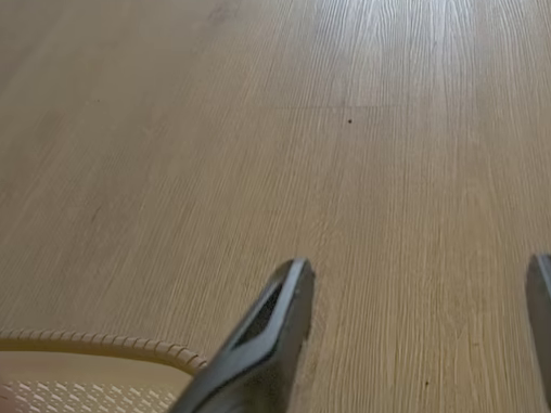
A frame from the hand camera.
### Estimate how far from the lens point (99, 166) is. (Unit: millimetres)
Approximately 677 mm

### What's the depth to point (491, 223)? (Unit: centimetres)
Approximately 48.4 cm

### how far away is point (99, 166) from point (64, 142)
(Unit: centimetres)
Approximately 7.5 cm

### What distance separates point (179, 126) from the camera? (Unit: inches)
Approximately 27.2 in

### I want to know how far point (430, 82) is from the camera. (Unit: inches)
Approximately 24.8 in

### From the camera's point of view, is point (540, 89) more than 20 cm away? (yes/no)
Yes

